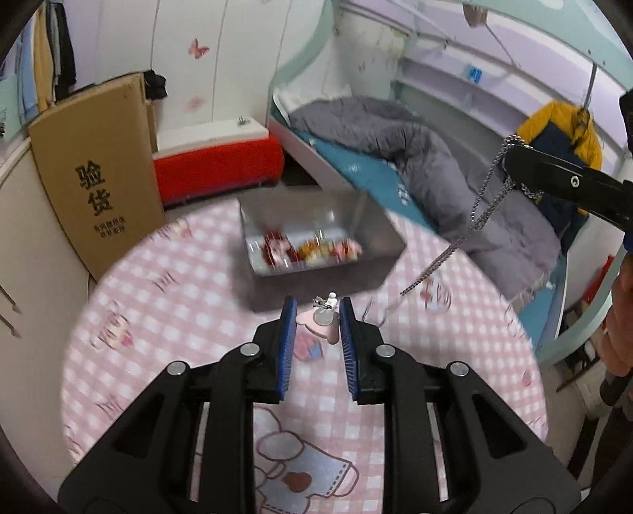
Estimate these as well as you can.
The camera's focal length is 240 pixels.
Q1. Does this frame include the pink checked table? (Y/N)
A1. Y.

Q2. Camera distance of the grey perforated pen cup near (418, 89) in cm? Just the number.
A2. Not in the image.

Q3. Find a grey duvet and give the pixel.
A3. (415, 150)

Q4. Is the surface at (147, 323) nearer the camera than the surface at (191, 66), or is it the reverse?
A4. surface at (147, 323)

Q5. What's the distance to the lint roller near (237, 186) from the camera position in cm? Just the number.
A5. Not found.

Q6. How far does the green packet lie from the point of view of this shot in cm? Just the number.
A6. Not in the image.

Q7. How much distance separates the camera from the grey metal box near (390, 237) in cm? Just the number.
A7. 24

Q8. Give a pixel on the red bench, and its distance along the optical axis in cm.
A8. (217, 169), 122 centimeters

